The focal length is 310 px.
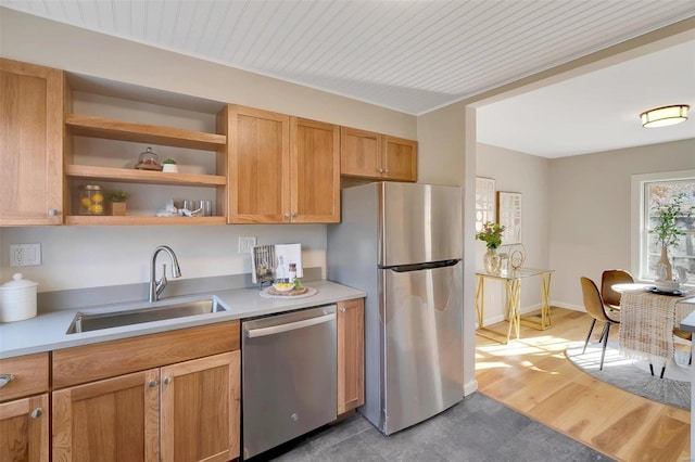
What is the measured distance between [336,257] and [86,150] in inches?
66.7

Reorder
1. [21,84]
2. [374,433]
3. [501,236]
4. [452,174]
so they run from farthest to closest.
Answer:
[501,236] > [452,174] > [374,433] > [21,84]

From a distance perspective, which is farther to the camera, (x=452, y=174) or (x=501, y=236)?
(x=501, y=236)

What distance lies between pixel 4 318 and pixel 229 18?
1789 mm

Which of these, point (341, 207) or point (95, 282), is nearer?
point (95, 282)

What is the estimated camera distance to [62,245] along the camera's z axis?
1.69 meters

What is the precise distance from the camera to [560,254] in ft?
16.3

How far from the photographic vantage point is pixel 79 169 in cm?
155

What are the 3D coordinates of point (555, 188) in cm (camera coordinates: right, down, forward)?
(337, -70, 501)

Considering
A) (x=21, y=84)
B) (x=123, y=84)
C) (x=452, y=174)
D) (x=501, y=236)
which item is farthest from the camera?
(x=501, y=236)

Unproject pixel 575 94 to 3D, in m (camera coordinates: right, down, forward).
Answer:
(1.84, -1.10, 2.50)

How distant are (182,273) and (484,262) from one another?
10.8 feet

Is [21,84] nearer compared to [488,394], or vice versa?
[21,84]

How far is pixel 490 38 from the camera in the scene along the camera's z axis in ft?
5.49

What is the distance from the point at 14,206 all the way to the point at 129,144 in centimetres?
65

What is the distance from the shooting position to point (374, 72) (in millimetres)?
2064

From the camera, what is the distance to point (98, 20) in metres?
1.54

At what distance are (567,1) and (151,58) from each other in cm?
211

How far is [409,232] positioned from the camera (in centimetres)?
204

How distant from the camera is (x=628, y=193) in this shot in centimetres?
423

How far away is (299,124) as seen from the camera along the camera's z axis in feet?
7.00

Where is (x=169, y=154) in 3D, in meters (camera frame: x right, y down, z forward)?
(-1.14, -0.49, 1.99)

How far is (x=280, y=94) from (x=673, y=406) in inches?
145
